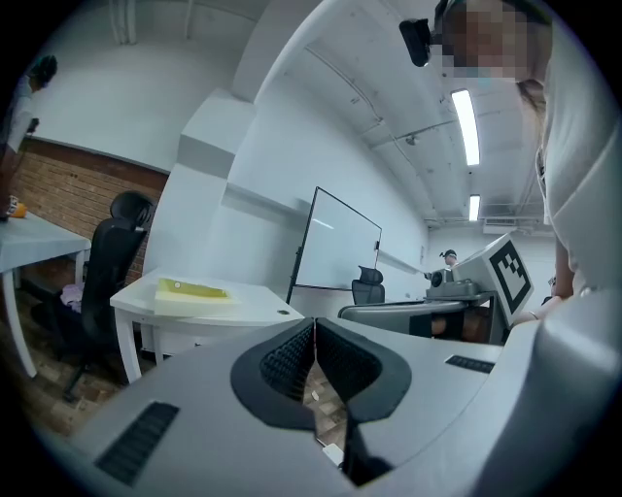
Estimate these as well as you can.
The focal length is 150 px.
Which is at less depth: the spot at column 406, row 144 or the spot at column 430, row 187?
spot at column 406, row 144
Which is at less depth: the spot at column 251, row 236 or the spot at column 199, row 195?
spot at column 199, row 195
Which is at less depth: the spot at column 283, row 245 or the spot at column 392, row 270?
spot at column 283, row 245
